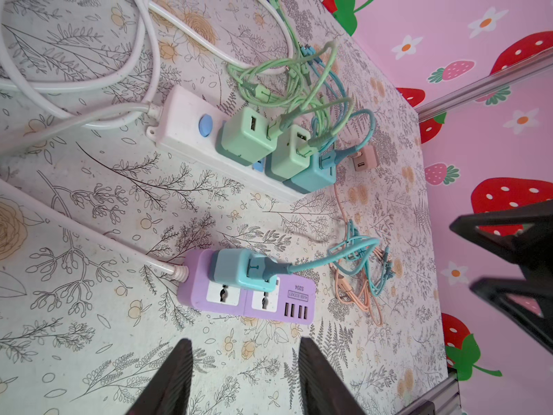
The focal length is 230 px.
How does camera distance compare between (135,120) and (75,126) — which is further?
(135,120)

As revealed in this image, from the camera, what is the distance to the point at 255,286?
6.68 inches

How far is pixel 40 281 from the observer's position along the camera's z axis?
0.14 meters

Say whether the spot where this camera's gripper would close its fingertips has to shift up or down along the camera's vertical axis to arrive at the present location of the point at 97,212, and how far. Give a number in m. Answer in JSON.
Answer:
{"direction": "up", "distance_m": 0.050}

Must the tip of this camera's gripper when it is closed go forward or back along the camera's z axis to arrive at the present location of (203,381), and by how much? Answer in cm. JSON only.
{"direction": "back", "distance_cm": 2.1}

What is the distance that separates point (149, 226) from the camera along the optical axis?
19.0cm

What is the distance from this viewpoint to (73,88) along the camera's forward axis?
0.535 feet

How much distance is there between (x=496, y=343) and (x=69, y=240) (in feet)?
2.84

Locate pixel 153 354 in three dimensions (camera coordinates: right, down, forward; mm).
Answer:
(-101, 113, 176)

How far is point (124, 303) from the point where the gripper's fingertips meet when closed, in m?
0.13

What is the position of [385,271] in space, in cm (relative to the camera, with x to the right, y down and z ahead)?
(20.0, 11.4, 45.8)

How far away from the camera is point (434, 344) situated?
0.58 meters

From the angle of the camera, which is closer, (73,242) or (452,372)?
(73,242)

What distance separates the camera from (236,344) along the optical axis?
22.8 centimetres

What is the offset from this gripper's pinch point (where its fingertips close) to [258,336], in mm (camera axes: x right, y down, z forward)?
(-9, 78, 155)

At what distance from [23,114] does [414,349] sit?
67.4cm

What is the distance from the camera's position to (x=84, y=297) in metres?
0.15

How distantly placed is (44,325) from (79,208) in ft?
0.26

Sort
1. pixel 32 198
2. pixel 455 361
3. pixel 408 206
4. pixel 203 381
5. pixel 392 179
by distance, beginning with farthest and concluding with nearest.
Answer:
pixel 455 361
pixel 408 206
pixel 392 179
pixel 32 198
pixel 203 381

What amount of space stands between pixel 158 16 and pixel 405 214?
0.59 meters

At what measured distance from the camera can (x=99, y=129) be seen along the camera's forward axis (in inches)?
6.79

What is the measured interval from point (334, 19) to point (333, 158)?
404 millimetres

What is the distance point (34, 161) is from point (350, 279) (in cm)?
40.4

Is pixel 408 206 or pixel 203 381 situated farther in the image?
pixel 408 206

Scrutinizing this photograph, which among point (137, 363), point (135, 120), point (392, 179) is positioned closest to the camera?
point (137, 363)

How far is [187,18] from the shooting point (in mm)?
251

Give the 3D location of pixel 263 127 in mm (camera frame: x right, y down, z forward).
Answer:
(-13, -64, 201)
